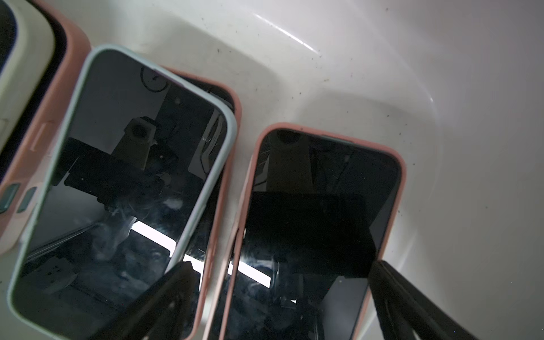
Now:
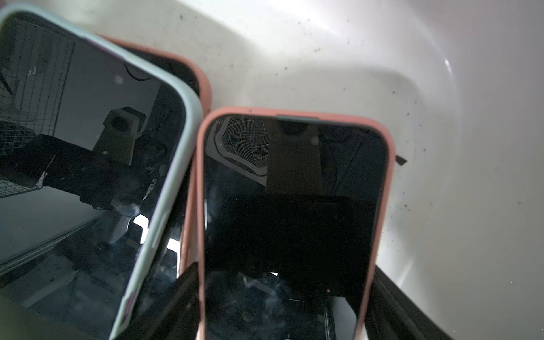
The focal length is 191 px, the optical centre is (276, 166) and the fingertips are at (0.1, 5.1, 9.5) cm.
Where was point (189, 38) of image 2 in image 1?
[224, 66]
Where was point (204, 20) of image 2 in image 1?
[236, 53]
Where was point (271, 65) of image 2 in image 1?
[288, 90]
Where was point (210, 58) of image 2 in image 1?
[239, 83]
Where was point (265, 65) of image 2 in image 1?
[283, 90]
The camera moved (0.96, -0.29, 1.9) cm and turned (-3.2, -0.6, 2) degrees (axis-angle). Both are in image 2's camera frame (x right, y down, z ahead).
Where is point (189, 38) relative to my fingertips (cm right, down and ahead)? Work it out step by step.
In image 1: (224, 66)
Lens distortion: small
Without the rotation = (224, 66) rotated by (3.2, 0.6, -2) degrees = (221, 54)
Disparity in x = 221 − 189 = 32 px
Pixels from centre = 221 − 276 = -55 px
Depth = (focal length × move right − pixels from centre × move ahead) / disparity = (191 × 0.96 − (-55) × 1.9) / 32 = (183.36 − (-104.5)) / 32 = 287.86 / 32 = 9.0 cm
Right of the camera ≈ -4.1 cm
Down from the camera ≈ -5.6 cm
Offset = (right, down, depth) − fingertips = (-4.1, -5.6, 9.0) − (0.1, 5.1, 9.5) = (-4.2, -10.7, -0.5) cm
Would closing now pinch that exact spot? no
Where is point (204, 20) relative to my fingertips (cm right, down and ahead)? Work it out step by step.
In image 1: (236, 53)
Lens distortion: small
Without the rotation = (236, 53) rotated by (3.2, 0.6, -2) degrees = (232, 40)
Disparity in x = 232 − 204 = 28 px
Pixels from centre = 232 − 276 = -44 px
Depth = (focal length × move right − pixels from centre × move ahead) / disparity = (191 × 0.96 − (-44) × 1.9) / 28 = (183.36 − (-83.6)) / 28 = 266.96 / 28 = 9.5 cm
Right of the camera ≈ -3.6 cm
Down from the camera ≈ -6.8 cm
Offset = (right, down, depth) − fingertips = (-3.6, -6.8, 9.5) − (0.1, 5.1, 9.5) = (-3.7, -11.9, 0.0) cm
Would closing now pinch that exact spot? no
